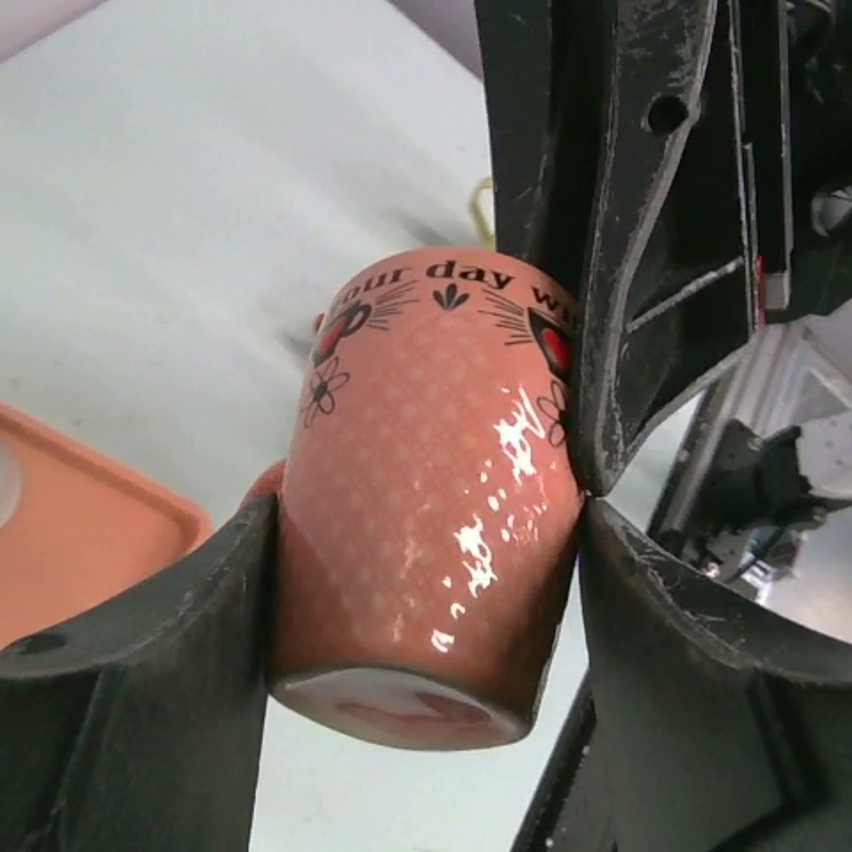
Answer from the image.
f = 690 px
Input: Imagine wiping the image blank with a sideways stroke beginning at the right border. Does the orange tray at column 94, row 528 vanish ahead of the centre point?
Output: no
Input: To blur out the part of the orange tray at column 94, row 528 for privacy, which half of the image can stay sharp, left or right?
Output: right
